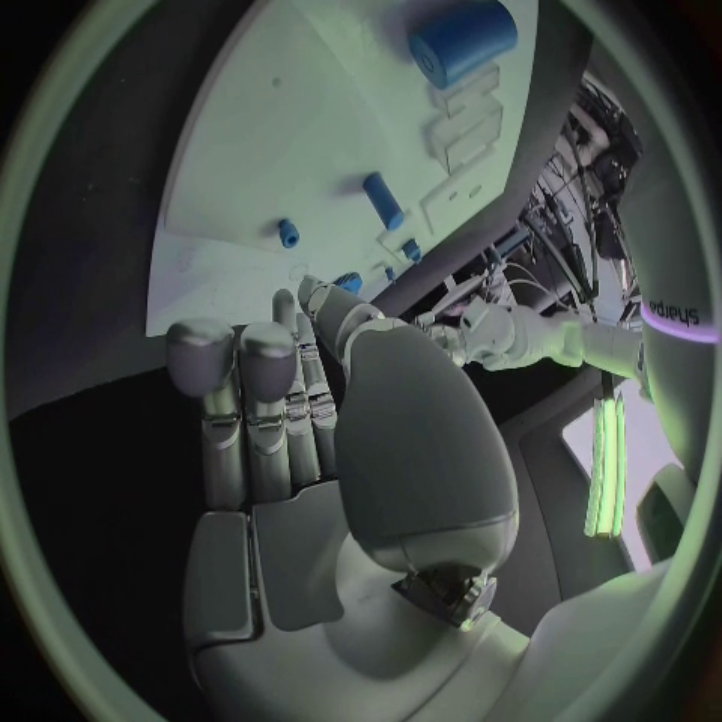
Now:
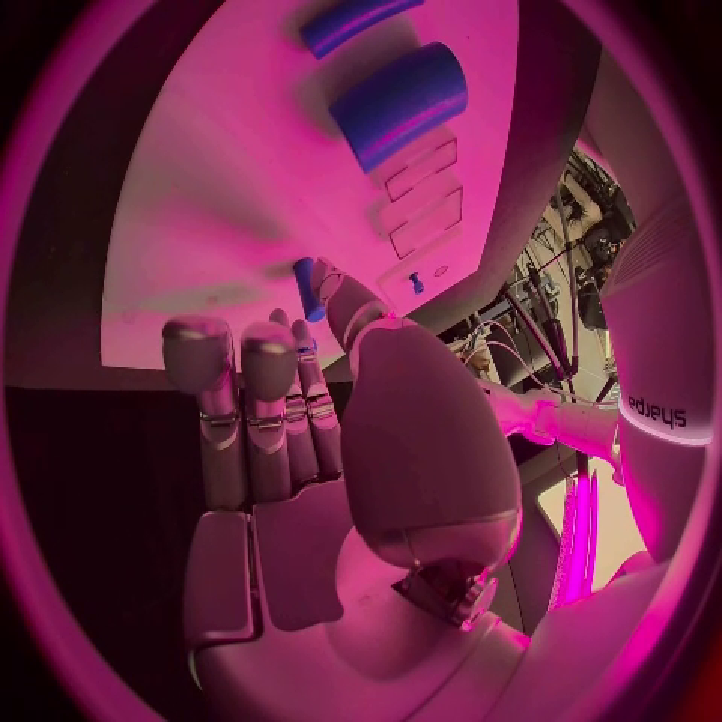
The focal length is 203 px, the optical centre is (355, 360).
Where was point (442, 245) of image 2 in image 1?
[479, 165]
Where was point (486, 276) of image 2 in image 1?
[509, 200]
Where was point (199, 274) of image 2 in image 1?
[270, 191]
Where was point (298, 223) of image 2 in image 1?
[369, 137]
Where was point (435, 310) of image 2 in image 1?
[464, 237]
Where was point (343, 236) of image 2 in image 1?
[402, 153]
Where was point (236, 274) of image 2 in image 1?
[307, 191]
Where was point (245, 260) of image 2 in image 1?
[318, 175]
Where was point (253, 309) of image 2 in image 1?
[314, 234]
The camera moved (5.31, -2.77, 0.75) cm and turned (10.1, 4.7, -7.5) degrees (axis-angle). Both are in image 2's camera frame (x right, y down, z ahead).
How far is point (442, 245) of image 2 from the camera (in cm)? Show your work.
In image 1: (479, 165)
Lens distortion: too large to triangulate
Depth ≈ 20.7 cm
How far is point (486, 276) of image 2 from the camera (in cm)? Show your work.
In image 1: (509, 200)
Lens distortion: too large to triangulate
Depth ≈ 37.6 cm
